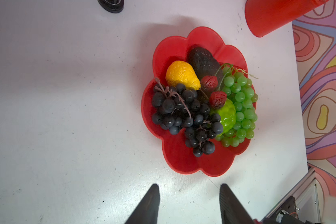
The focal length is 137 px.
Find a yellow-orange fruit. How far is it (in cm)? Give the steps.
Position in the image: (180, 75)
Endpoints: (166, 71), (197, 77)
Apparent size = sqrt((197 - 166)^2 + (77 - 71)^2) = 32 px
True size ≈ 5.1 cm
Depth = focal length * true size / apparent size = 137 * 5.1 / 32 = 21.8 cm
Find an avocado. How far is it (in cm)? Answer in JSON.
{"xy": [202, 59], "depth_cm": 24.1}
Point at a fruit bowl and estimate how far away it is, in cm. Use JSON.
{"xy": [183, 164], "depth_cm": 23.0}
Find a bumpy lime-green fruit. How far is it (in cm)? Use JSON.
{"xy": [225, 117], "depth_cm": 24.0}
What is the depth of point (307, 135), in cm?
59.7
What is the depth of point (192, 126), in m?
0.223
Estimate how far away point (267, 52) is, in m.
0.431
